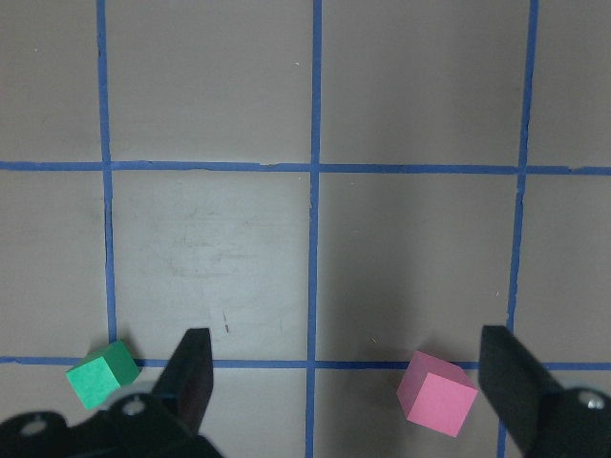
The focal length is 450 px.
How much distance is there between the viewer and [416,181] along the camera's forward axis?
20.19 inches

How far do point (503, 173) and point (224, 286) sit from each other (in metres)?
0.349

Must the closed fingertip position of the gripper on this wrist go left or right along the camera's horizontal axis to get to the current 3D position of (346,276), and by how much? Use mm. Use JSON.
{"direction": "right", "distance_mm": 27}

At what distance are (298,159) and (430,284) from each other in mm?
213

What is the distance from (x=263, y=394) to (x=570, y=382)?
14.76 inches

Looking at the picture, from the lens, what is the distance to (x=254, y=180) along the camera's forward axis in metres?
0.511

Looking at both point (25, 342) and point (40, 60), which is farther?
point (25, 342)

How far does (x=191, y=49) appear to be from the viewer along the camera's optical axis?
492 millimetres

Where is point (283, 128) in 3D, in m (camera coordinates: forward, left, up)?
(0.504, 0.034, 0.112)

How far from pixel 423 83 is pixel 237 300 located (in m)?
0.328

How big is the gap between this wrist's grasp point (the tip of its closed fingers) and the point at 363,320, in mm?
383

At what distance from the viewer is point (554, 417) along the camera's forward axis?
0.313 feet

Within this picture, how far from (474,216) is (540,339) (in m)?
0.173

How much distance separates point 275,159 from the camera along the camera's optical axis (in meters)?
0.508

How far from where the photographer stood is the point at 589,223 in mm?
521

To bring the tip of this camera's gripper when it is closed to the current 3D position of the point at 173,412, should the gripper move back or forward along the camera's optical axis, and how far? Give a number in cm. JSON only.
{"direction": "back", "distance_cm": 5.1}

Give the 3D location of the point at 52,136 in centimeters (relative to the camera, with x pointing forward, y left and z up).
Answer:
(50.3, 29.4, 10.2)

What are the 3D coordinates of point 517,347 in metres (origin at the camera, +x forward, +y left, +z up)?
(0.125, -0.058, -0.034)

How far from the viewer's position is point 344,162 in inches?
20.05

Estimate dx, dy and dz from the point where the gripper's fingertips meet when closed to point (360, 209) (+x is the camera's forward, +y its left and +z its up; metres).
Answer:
(0.357, -0.043, 0.059)

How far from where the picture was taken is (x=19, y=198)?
1.677 ft

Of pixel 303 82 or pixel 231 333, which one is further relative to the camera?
pixel 231 333

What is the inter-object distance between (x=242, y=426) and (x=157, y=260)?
0.230 meters

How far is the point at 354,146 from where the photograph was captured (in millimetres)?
507
